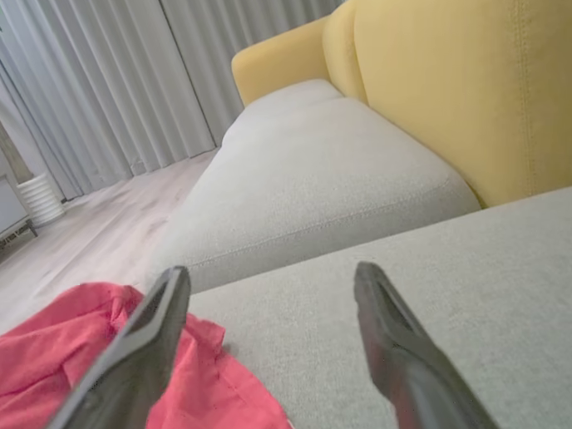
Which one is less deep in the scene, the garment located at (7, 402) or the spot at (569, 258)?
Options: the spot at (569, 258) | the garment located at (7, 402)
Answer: the garment located at (7, 402)
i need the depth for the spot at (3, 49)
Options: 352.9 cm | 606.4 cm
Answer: 352.9 cm
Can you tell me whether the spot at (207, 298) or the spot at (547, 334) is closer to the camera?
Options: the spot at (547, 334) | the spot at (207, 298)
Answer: the spot at (547, 334)
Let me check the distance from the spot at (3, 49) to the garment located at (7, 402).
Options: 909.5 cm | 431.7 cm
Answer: 431.7 cm
